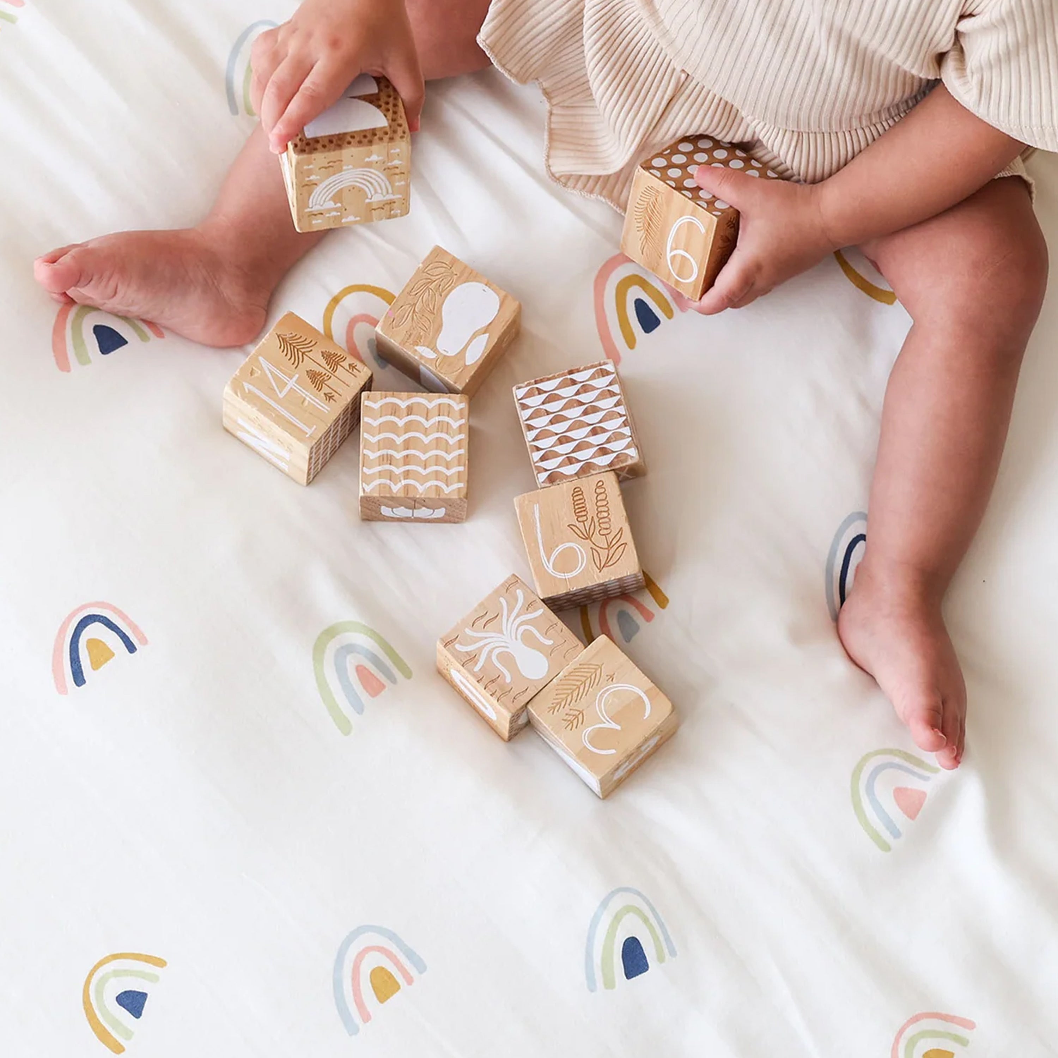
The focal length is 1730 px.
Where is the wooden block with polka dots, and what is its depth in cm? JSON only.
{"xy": [685, 214], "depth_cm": 73.3}
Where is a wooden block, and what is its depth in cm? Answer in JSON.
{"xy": [295, 399], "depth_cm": 71.8}
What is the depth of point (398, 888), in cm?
67.0
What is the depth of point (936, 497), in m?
0.718
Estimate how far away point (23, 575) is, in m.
0.693
